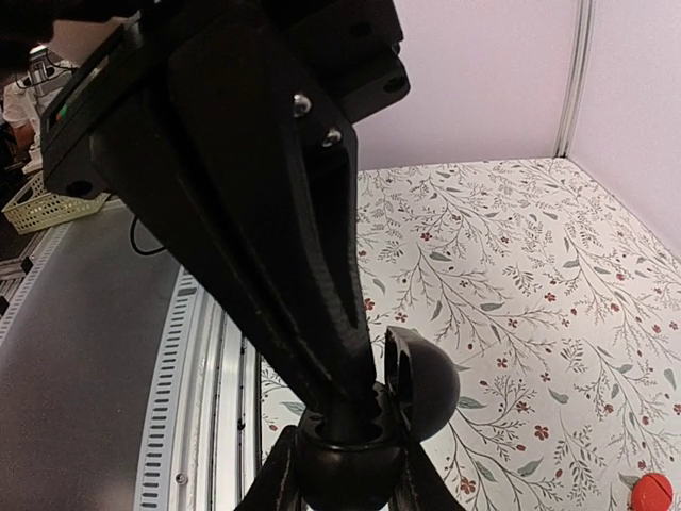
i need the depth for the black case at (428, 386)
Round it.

7 cm.

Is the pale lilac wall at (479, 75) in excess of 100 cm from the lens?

No.

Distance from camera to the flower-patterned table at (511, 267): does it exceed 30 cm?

Yes.

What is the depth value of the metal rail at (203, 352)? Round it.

40 cm.

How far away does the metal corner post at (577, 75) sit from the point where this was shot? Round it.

65 cm.

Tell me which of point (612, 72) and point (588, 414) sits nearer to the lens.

Point (588, 414).

